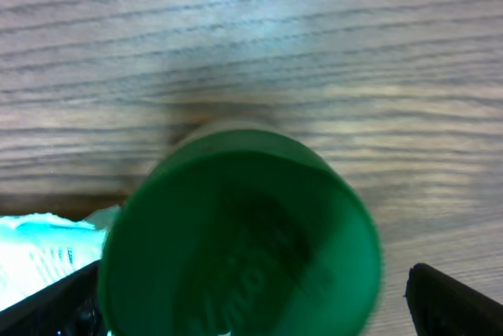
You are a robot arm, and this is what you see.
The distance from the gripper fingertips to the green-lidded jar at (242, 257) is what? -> 0.033 m.
